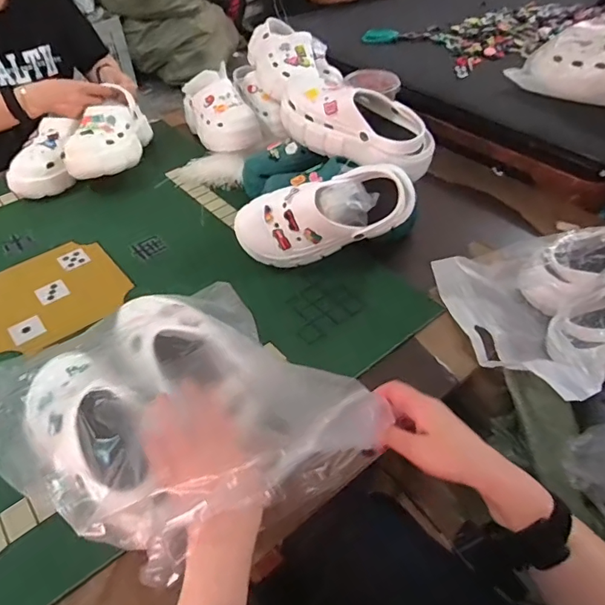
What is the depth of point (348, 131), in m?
0.730
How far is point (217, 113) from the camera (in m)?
1.007
